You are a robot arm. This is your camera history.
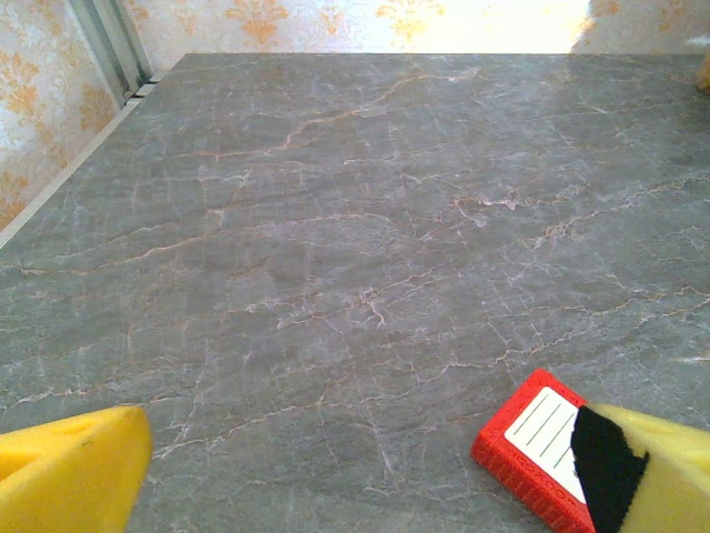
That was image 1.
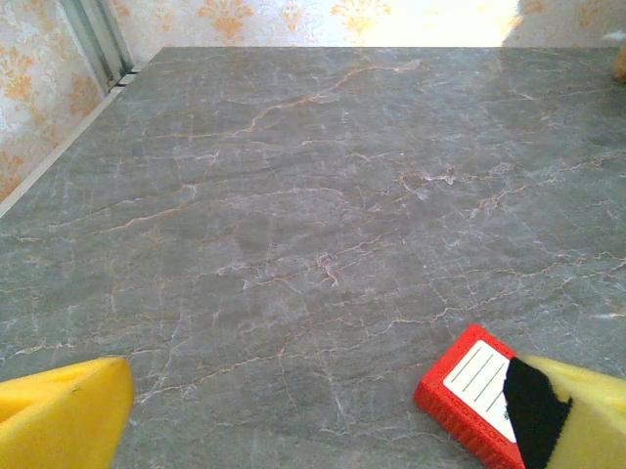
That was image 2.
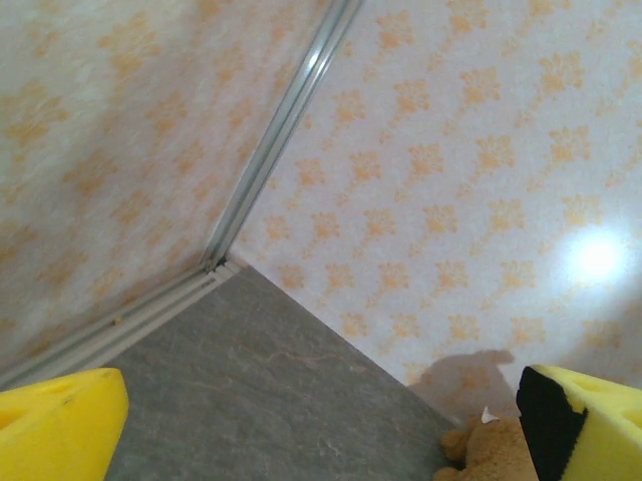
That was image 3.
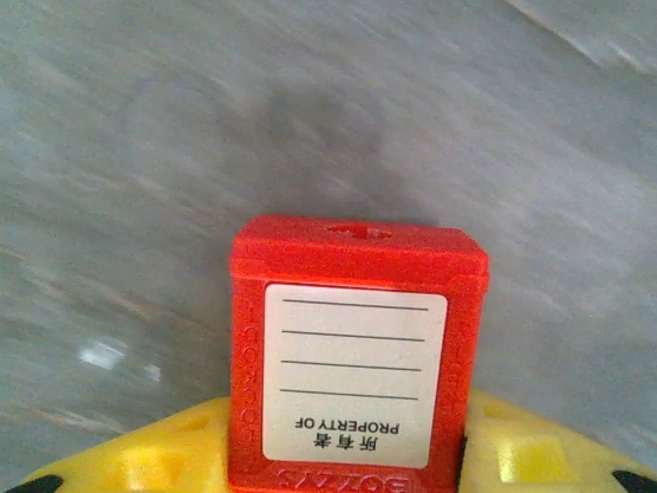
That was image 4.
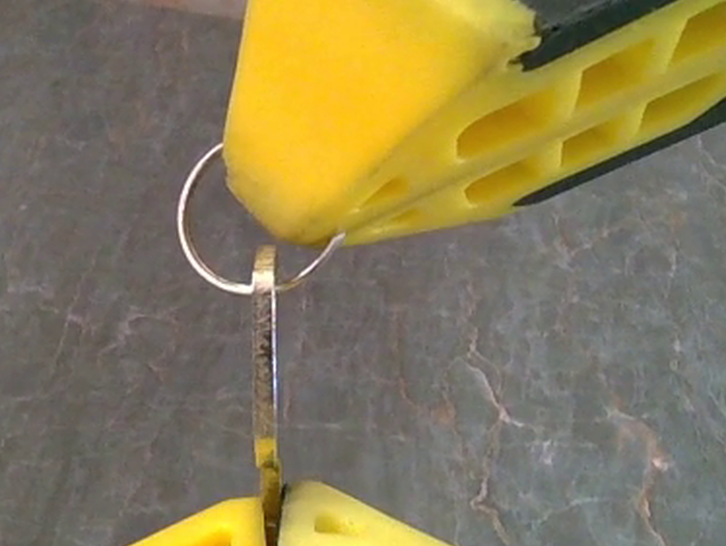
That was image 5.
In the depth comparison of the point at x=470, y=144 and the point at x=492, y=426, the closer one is the point at x=470, y=144.
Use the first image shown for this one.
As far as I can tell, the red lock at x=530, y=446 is 6 inches from the camera.
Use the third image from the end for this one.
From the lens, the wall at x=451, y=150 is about 23 inches away.
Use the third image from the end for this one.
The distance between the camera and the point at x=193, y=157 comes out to 19 inches.
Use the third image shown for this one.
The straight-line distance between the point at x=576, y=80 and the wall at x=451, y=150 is 7 inches.
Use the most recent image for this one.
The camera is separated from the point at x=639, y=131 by 4 inches.
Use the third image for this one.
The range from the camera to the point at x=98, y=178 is 15 inches.
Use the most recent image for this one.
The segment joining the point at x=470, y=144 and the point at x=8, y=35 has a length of 26 inches.
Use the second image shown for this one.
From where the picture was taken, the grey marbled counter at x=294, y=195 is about 10 inches away.
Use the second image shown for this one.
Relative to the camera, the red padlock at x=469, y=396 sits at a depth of 6 inches.
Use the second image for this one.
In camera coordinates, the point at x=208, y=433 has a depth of 6 inches.
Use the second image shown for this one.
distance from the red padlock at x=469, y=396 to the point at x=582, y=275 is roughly 4 inches
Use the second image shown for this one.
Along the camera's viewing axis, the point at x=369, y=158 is 11 inches out.
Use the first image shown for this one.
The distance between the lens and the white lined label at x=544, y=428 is 6 inches.
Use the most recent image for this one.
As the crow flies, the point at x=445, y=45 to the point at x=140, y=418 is 12 inches.
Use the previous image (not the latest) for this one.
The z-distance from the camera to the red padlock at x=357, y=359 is 3 inches.
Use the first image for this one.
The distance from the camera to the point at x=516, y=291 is 8 inches.
